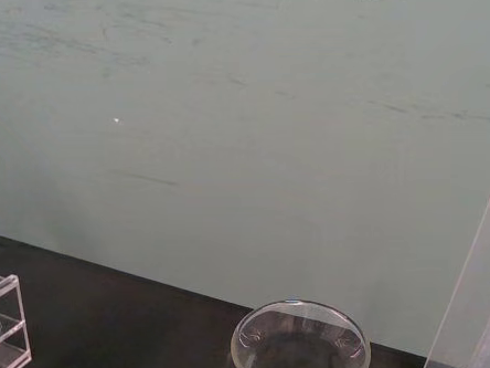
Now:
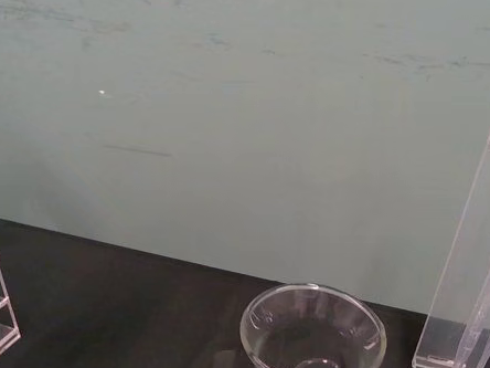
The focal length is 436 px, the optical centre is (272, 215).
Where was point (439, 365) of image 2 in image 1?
out of view
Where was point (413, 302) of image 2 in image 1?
[412, 343]
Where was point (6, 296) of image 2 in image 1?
[22, 320]
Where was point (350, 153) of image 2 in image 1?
[353, 192]
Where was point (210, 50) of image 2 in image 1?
[224, 87]
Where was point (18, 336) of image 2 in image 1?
[29, 359]
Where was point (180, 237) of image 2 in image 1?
[181, 264]
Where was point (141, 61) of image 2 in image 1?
[157, 93]
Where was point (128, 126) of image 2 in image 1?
[139, 154]
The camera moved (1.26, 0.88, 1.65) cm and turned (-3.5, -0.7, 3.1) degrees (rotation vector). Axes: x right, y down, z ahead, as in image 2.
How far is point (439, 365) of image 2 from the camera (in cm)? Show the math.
Same point in image 1: out of view, so can't triangulate
Depth ≈ 30.8 cm
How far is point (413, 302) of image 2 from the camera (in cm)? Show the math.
Same point in image 1: (412, 343)
Lens distortion: small
Corrected for the turn = (412, 343) rotated by (3.5, 0.7, -3.1) degrees = (422, 307)
Disparity in x = 422 − 413 = 9 px, too small to triangulate
Depth ≈ 69.2 cm
